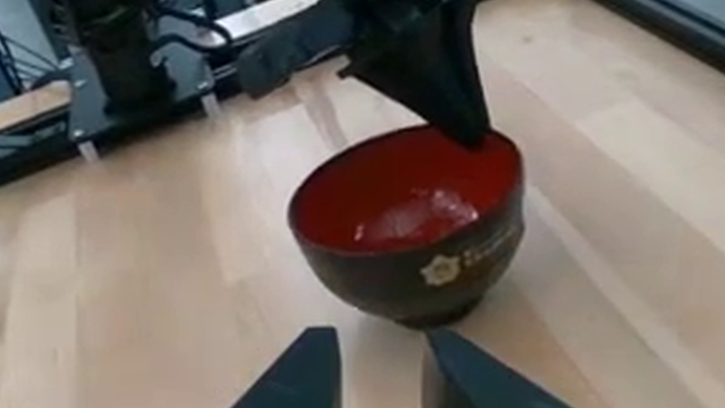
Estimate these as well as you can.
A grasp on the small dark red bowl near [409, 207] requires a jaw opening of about 0.11m.
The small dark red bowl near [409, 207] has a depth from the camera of 0.43m.
